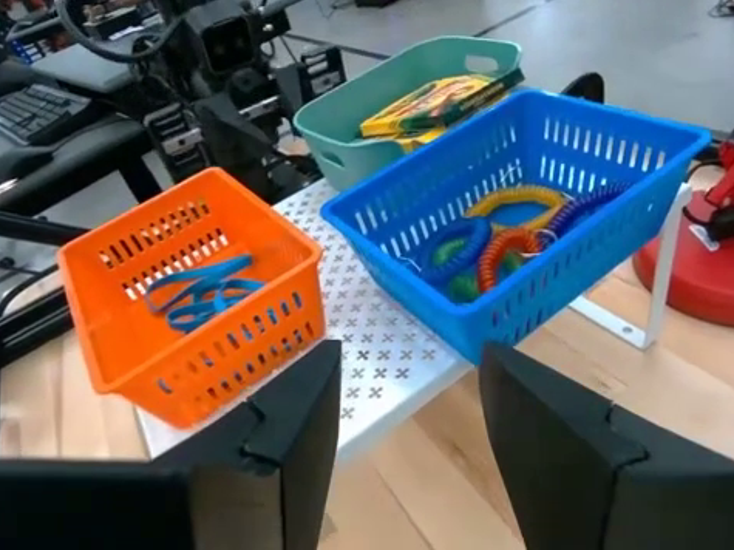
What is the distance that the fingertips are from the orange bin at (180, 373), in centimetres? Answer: 14.6
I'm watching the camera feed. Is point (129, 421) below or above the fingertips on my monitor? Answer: below
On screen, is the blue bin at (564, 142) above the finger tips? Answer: yes
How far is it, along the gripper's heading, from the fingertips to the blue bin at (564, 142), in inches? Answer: 7.9
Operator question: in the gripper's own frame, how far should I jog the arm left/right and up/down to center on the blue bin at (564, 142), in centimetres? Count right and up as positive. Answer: (+10.5, +2.5)
